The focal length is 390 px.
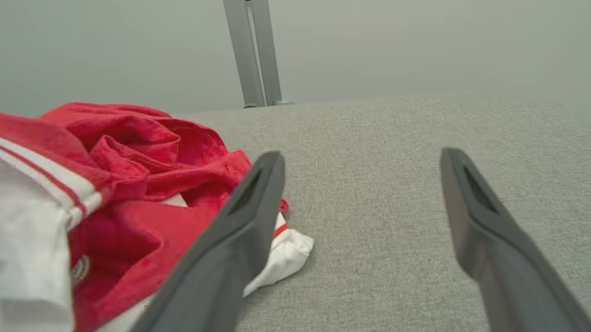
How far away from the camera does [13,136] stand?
19.8 centimetres

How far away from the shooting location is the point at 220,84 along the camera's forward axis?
0.77 metres

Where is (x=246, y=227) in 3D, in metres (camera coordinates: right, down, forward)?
(-0.010, 0.012, 0.085)

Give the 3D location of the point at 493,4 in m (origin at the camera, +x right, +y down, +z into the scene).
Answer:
(0.361, -0.294, 0.656)

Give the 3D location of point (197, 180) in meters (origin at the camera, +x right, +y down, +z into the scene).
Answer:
(-0.059, 0.009, 0.252)

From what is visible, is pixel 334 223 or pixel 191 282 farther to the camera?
pixel 334 223

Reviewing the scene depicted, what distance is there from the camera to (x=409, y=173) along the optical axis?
1.079ft

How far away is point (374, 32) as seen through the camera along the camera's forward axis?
70.0 cm

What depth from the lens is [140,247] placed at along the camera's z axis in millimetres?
221

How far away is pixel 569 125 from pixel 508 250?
0.40m

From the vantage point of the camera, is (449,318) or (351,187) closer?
(449,318)

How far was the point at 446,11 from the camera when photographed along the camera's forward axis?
66.9cm

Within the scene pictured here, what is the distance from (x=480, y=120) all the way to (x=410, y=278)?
9.21 inches

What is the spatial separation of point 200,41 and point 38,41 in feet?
0.94

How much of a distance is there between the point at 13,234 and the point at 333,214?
189 millimetres

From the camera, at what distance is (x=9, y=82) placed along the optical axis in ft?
2.58

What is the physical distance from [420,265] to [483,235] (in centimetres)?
18.7

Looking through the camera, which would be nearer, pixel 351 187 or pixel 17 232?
pixel 17 232

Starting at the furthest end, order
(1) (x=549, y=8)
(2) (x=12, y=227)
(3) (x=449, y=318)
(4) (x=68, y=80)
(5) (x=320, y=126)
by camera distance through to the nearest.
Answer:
1. (4) (x=68, y=80)
2. (1) (x=549, y=8)
3. (5) (x=320, y=126)
4. (3) (x=449, y=318)
5. (2) (x=12, y=227)

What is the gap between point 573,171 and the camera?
1.033 feet

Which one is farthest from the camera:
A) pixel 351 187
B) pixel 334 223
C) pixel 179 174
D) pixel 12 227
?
pixel 351 187

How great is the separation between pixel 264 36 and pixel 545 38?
0.54 metres

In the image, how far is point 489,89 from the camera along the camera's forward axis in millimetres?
744
